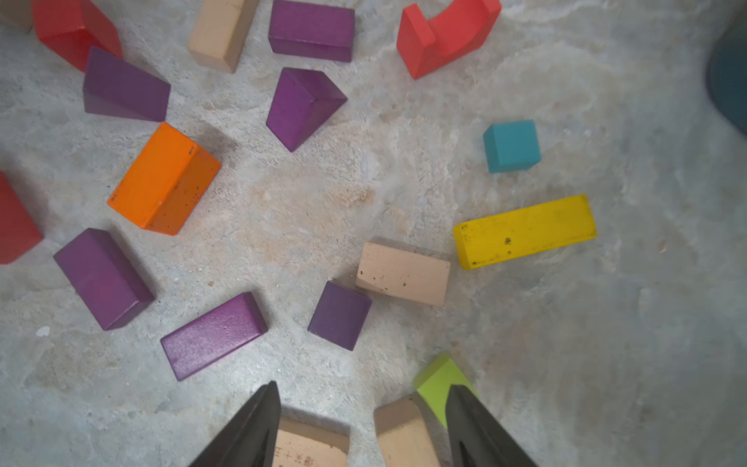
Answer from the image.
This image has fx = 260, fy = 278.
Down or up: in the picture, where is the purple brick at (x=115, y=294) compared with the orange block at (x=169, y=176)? down
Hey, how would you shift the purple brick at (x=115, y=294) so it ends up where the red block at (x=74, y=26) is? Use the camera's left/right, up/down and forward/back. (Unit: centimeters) left 2.4 / up 15.9 / back 0.2
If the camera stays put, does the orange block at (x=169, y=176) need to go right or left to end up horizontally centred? right
